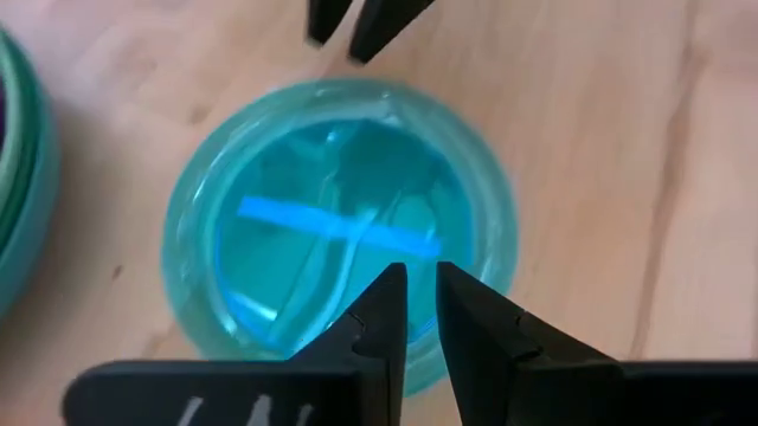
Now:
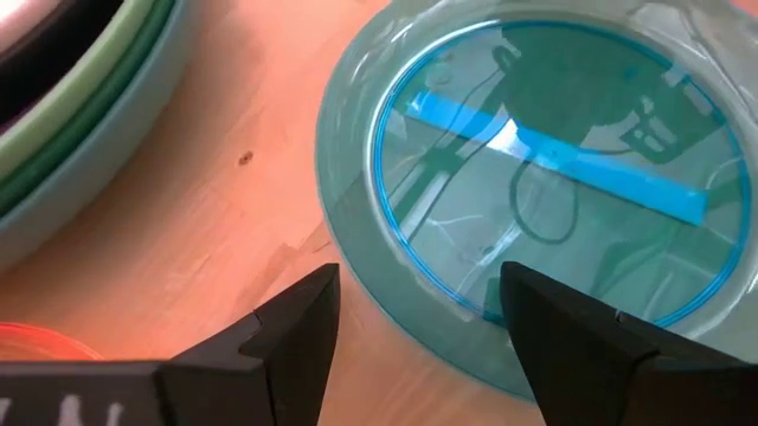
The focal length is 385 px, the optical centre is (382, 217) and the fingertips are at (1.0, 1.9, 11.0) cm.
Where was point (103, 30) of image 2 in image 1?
out of view
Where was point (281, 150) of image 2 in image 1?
[144, 261]
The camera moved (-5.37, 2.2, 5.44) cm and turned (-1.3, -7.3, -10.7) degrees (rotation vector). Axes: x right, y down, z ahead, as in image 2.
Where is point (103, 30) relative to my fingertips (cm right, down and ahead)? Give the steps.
Same point in image 1: out of view, so can't triangulate
Depth ≈ 9.9 cm
Right of the camera ≈ -7.3 cm
Down from the camera ≈ -4.9 cm
From the fingertips = (right, down, depth) - fingertips = (-7.3, -4.9, 9.9) - (1.0, 1.9, 11.0) = (-8.3, -6.8, -1.1) cm
Between the fingers? no
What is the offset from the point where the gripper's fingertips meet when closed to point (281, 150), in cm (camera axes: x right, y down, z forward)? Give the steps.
Same point in image 1: (144, 261)
Lens distortion: small
Without the rotation = (144, 261) rotated by (1.3, 7.3, 10.7) degrees = (204, 212)
Parallax in x = 204 - 281 = -77 px
Pixels from centre = 204 - 382 = -178 px
Depth = (focal length · move right - pixels from centre · move ahead) / parallax = (385 · (-5.37) - (-178) · 5.44) / (-77) = (-2067.45 - (-968.32)) / (-77) = -1099.13 / (-77) = 14.3 cm
Right of the camera = (x - centre x) · depth / focal length = (281 - 382) · 14.3 / 385 = -3.8 cm
Down from the camera = (y - centre y) · depth / focal length = (150 - 217) · 14.3 / 385 = -2.5 cm
From the fingertips = (right, down, depth) - fingertips = (-3.8, -2.5, 14.3) - (1.0, 1.9, 11.0) = (-4.8, -4.4, 3.3) cm
Between the fingers? no
